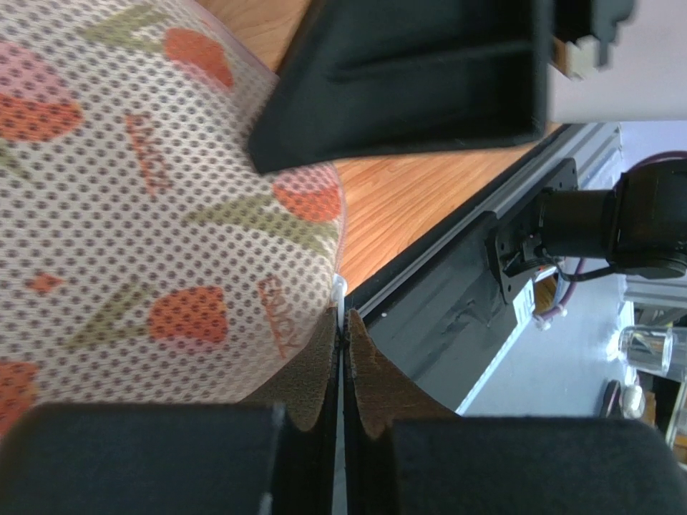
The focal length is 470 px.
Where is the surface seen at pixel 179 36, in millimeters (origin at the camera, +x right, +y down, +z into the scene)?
(-45, -61, 128)

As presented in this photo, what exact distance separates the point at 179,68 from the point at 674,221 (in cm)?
35.4

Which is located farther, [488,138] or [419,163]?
[419,163]

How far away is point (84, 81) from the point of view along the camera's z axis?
113mm

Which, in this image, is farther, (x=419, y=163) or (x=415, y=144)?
(x=419, y=163)

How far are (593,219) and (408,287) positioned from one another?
19.1 centimetres

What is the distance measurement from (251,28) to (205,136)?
0.361 feet

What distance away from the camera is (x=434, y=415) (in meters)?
0.078

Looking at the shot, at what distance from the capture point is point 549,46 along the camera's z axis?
0.103 metres

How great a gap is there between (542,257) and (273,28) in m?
0.319

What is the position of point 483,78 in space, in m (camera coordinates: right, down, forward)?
(0.036, -0.046, 0.120)

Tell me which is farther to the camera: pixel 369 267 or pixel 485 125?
pixel 369 267

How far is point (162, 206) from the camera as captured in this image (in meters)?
0.120

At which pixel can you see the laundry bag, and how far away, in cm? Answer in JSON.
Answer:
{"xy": [41, 215], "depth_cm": 10.6}

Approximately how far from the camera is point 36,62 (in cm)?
10.8

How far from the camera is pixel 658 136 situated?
626 mm

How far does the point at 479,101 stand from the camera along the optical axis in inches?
4.86

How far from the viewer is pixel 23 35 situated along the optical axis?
10.8cm
